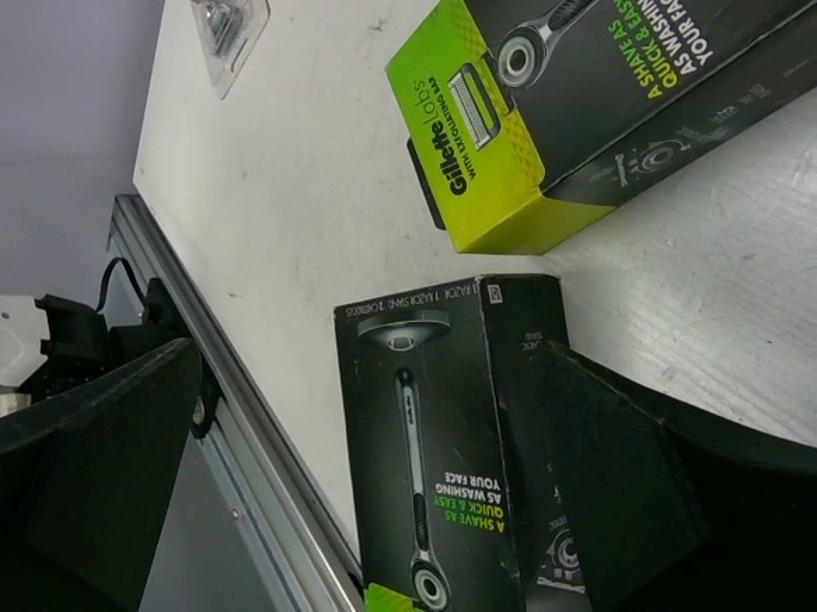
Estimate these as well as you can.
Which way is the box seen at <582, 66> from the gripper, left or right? right
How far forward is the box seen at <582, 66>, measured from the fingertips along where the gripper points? approx. 0.082 m
